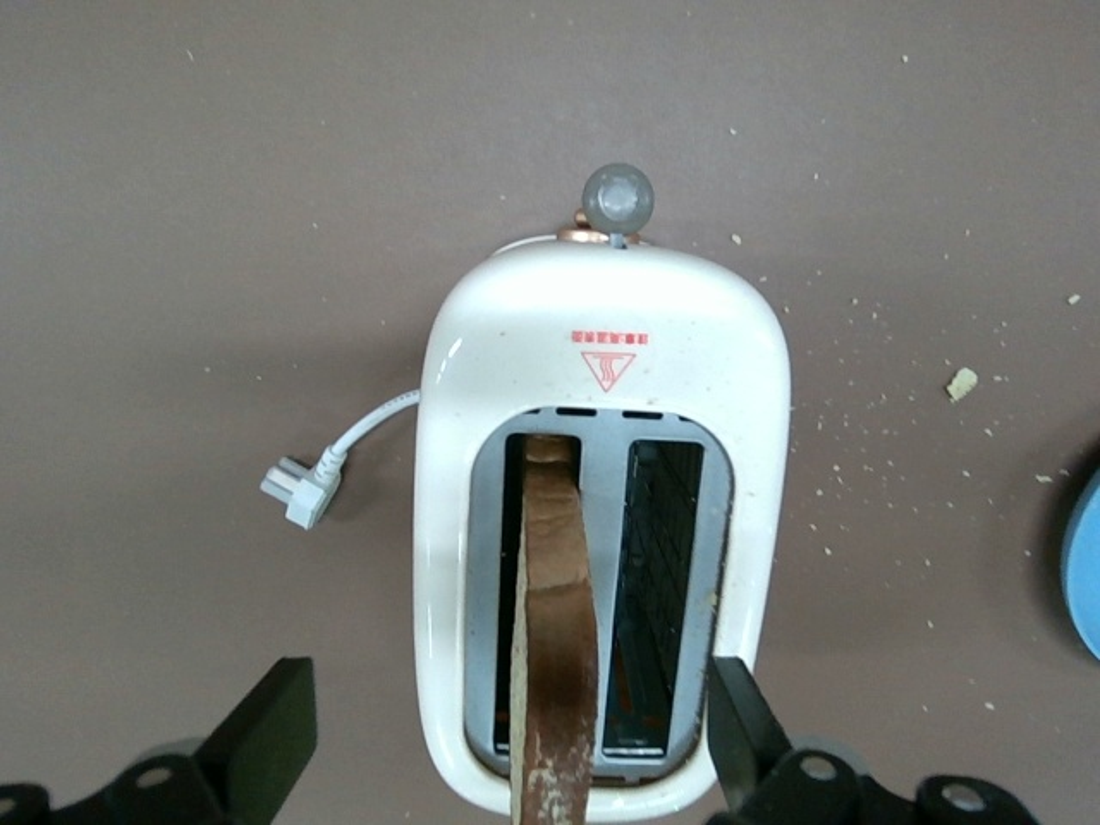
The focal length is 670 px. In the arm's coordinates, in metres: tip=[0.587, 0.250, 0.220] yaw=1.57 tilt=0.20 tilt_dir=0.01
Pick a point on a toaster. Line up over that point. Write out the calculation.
Toaster: pixel (600, 327)
Spot straight below the gripper: (516, 649)
Offset right in the image ≈ 0.026 m
Offset up in the image ≈ 0.075 m
Image right, in the arm's axes = (cos(yaw), sin(yaw)) = (cos(1.57), sin(1.57)) = (0.001, 1.000)
Image up, in the arm's axes = (-sin(yaw), cos(yaw)) = (-1.000, 0.001)
Move = offset right × image right + offset up × image up = 0.026 × (0.001, 1.000) + 0.075 × (-1.000, 0.001) = (-0.075, 0.026) m
Target = tip + move = (0.587, 0.250) + (-0.075, 0.026) = (0.512, 0.276) m
Length of the move = √((-0.075)² + 0.026²) = 0.079 m
Lined up before the move (within 0.02 m)? 0.079 ≥ 0.02, so no
